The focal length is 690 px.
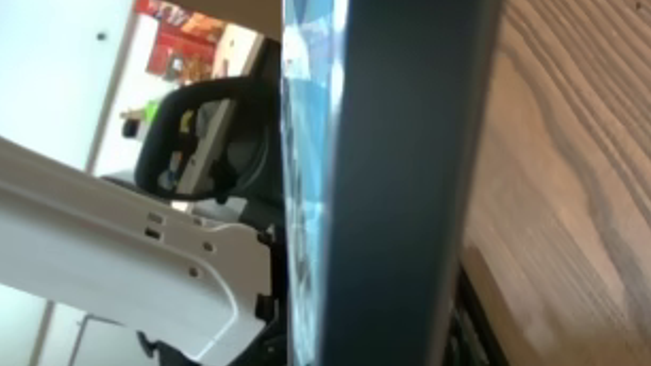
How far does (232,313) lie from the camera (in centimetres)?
33.8

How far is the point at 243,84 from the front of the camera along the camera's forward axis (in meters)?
1.774

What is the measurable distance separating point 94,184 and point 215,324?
90 mm

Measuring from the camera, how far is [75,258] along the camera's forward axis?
1.017ft

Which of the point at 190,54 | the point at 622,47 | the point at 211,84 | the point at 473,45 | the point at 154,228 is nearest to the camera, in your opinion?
the point at 473,45

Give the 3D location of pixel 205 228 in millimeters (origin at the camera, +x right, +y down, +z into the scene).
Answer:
(-63, 24, 360)

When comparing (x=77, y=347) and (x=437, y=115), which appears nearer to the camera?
(x=437, y=115)

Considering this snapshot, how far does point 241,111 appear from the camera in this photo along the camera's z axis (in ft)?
6.067

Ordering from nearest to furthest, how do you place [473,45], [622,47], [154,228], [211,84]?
[473,45], [154,228], [622,47], [211,84]

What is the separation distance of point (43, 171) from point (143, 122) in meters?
2.025

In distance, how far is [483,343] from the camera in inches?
16.82

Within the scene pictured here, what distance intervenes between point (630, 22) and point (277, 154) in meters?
1.513

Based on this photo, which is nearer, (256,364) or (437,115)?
(437,115)

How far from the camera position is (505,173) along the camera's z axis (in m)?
0.467

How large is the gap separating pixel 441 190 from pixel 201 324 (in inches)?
12.40

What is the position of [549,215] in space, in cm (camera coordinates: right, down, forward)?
(13.4, 2.0, 41.3)

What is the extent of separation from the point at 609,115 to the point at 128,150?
2135 mm

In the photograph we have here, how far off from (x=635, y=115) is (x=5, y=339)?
2.774m

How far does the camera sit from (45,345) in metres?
2.719

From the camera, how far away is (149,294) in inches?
12.89

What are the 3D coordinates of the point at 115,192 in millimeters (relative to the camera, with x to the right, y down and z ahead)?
(-103, 5, 336)

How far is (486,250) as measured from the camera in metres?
0.464

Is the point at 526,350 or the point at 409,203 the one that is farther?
the point at 526,350
